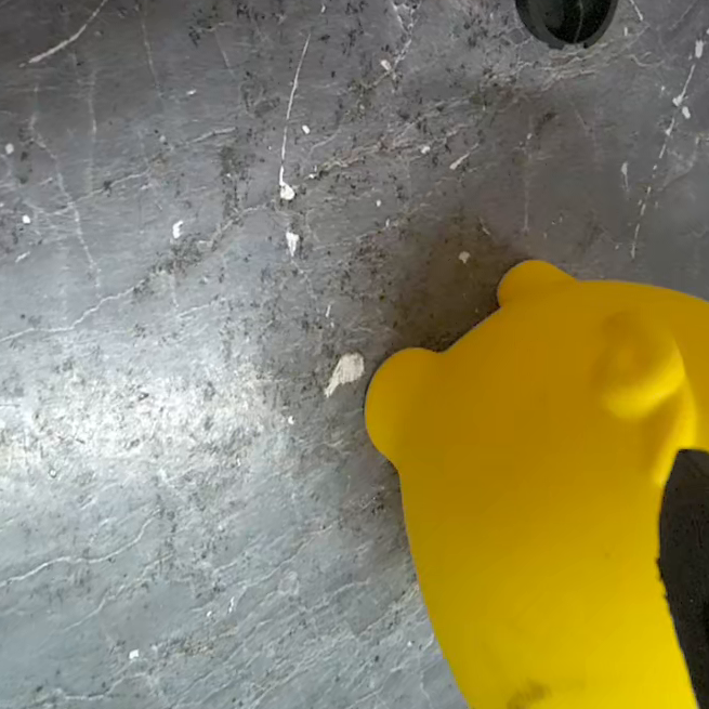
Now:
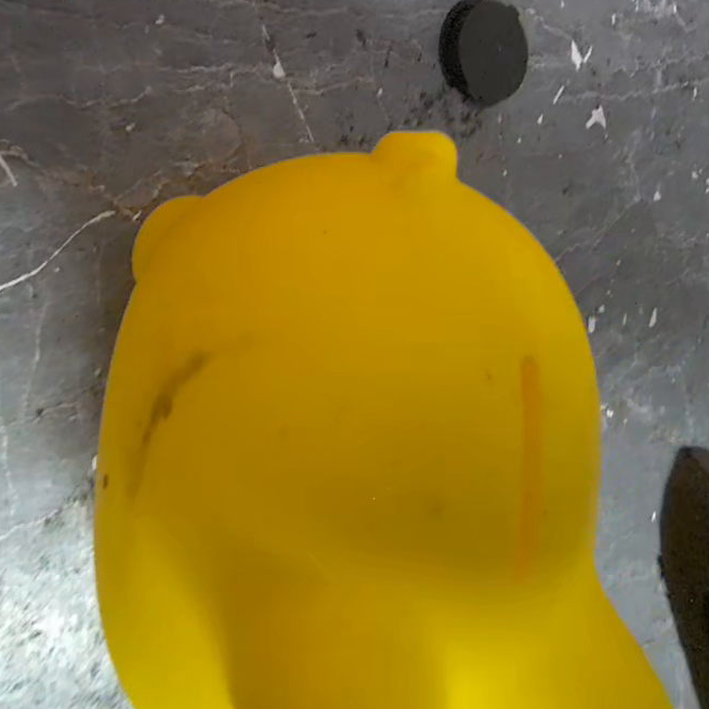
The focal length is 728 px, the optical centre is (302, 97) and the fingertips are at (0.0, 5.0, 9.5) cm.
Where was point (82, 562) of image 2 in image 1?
[179, 326]
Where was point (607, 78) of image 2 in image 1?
out of view
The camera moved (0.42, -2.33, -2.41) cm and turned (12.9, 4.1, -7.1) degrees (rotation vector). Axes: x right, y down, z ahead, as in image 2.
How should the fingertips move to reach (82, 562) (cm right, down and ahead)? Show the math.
Match in image 1: (179, 326)
Lens distortion: small, but non-square pixels can throw off triangulation
Estimated depth ≈ 17.8 cm
Right of the camera ≈ -5.4 cm
Down from the camera ≈ 10.7 cm
From the fingertips = (right, down, depth) - fingertips = (-5.4, 10.7, 17.8) - (0.0, 5.0, 9.5) = (-5.4, 5.7, 8.3) cm
If I closed now, would that point be between the fingertips? no
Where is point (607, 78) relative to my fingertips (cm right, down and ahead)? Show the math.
Match in image 1: out of view, so can't triangulate
Estimated depth ≈ 28.3 cm
Right of the camera = (x - centre x) × depth / focal length = (607 - 302) × 28.3 / 728 = 11.9 cm
Down from the camera = (y - centre y) × depth / focal length = (78 - 97) × 28.3 / 728 = -0.7 cm
From the fingertips = (right, down, depth) - fingertips = (11.9, -0.7, 28.3) - (0.0, 5.0, 9.5) = (11.9, -5.7, 18.8) cm
If I closed now, would that point be between the fingertips? no
